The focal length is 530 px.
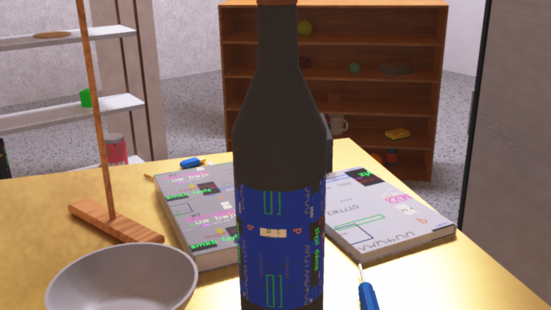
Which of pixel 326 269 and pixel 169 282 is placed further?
pixel 326 269

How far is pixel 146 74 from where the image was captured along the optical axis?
223.2 centimetres

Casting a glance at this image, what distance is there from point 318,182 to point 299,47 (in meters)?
1.929

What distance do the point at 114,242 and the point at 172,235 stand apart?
0.068 metres

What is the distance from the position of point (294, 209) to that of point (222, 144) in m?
2.230

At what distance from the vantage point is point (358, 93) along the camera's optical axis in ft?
7.584

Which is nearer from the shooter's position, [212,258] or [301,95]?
[301,95]

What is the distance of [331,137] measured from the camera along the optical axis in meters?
0.773

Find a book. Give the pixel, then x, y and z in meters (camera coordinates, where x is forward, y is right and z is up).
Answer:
(377, 216), at (0.642, 0.124, -0.074)

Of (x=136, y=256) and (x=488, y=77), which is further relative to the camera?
(x=488, y=77)

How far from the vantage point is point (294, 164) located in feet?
1.294

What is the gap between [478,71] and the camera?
5.153 ft

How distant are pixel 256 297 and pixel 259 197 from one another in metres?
0.096

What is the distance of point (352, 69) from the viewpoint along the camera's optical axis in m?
2.128

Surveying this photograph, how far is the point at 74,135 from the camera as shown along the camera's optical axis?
2784mm

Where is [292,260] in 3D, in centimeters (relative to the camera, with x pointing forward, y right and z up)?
(42.6, 1.4, -8.5)

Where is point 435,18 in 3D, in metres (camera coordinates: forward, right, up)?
(2.141, 0.648, 0.553)

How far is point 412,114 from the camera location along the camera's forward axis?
2.091 meters

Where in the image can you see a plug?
(192, 162)
